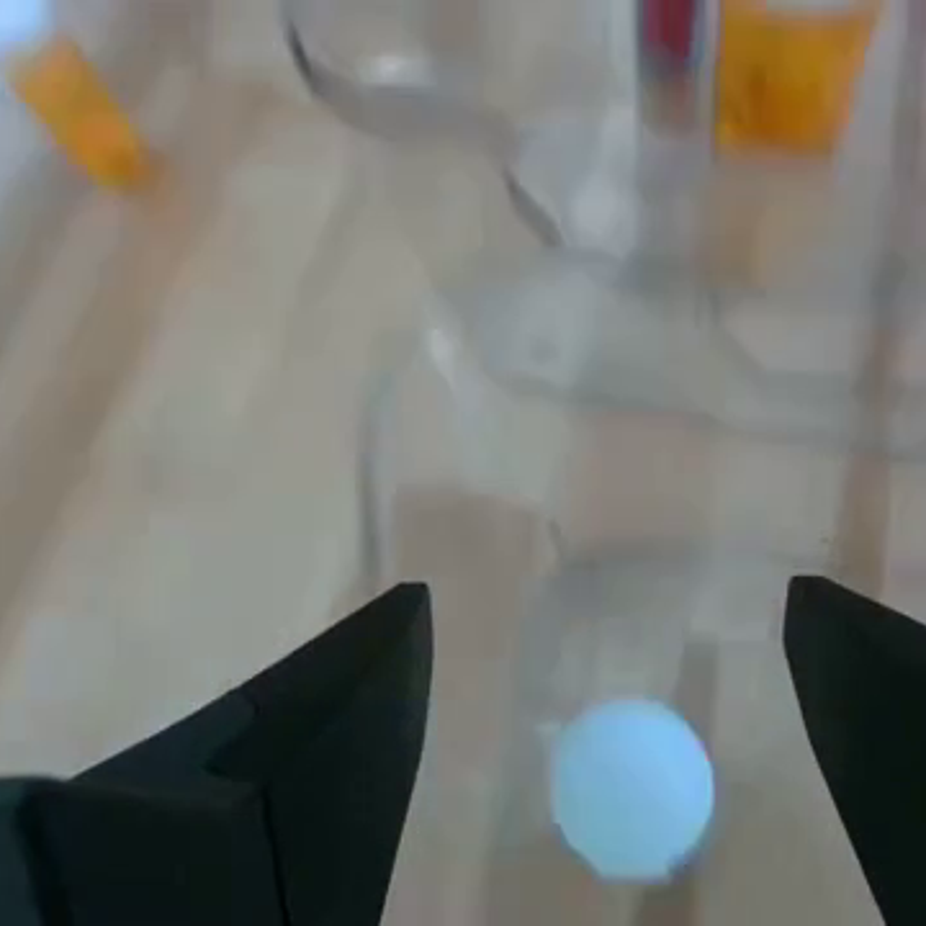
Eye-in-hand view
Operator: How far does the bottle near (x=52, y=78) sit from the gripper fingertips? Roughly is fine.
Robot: Approximately 25 centimeters.
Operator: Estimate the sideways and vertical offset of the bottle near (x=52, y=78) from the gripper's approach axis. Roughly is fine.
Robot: Left by 15 centimeters; up by 8 centimeters.
